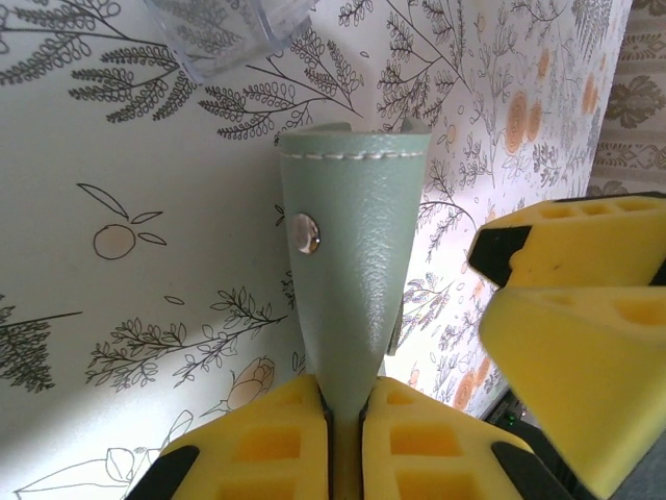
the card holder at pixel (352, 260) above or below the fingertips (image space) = above
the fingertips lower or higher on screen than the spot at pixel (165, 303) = lower
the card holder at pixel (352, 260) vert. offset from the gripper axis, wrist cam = 1.6 in up
